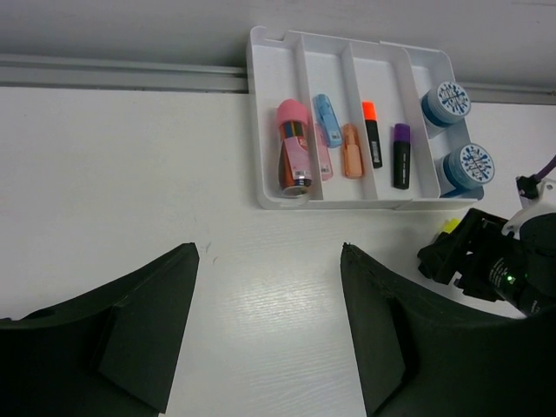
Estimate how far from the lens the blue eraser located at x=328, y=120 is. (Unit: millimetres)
498
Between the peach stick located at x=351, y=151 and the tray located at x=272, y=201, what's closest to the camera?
tray
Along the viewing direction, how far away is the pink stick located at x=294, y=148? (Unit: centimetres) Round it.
43
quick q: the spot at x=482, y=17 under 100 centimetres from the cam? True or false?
true
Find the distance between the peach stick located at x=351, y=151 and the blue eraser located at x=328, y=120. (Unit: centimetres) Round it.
6
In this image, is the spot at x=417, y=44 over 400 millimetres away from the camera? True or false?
true
